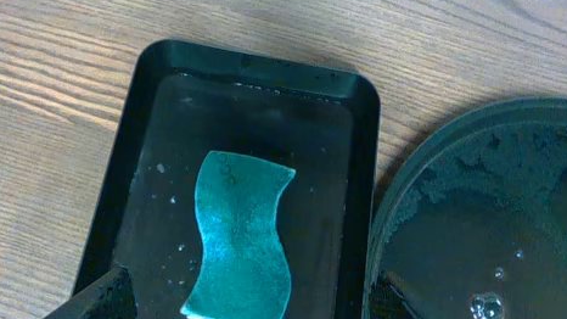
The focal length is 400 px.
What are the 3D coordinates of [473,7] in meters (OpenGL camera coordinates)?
(0.184, 0.147, -0.393)

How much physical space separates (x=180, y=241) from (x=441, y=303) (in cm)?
20.1

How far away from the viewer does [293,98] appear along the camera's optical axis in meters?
0.337

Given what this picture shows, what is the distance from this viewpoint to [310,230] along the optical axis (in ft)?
1.016

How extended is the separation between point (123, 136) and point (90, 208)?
0.203 ft

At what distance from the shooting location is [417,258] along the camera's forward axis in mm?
314

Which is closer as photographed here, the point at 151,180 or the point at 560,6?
the point at 151,180

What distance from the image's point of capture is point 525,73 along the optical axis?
0.380 metres

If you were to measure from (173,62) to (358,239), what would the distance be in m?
0.200

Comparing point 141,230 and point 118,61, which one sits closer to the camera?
point 141,230

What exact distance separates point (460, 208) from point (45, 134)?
340mm

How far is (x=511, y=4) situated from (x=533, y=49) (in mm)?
51

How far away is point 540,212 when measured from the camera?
1.116 feet

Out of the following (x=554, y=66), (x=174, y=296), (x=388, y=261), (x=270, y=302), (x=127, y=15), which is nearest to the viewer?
(x=270, y=302)

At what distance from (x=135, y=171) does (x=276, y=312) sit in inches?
5.86

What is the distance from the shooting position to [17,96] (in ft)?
1.007

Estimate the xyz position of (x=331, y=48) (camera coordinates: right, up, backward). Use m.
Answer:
(0.043, 0.101, -0.360)

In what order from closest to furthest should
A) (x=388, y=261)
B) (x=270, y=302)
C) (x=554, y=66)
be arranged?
(x=270, y=302)
(x=388, y=261)
(x=554, y=66)

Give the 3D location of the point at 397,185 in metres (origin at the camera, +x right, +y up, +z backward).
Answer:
(0.088, -0.020, -0.316)

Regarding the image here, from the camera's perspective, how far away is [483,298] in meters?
0.314

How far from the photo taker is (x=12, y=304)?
26.7 cm

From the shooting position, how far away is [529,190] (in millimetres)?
344
